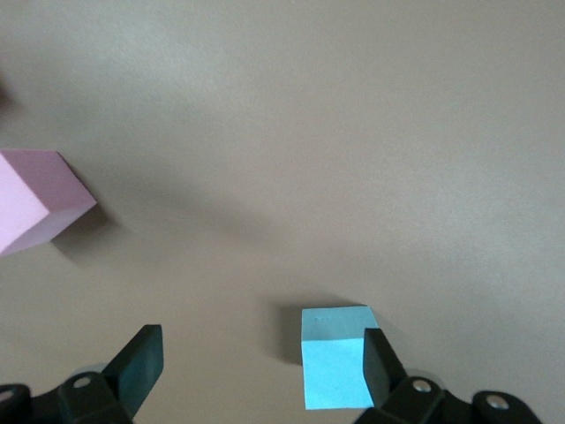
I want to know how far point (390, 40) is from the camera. roughly 27.6 centimetres
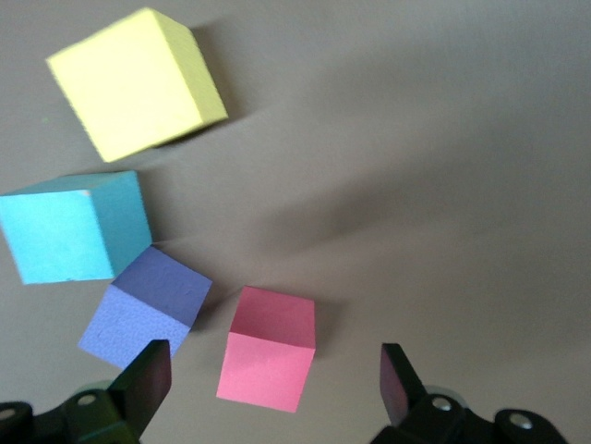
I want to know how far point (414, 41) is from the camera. roughly 22.7 centimetres
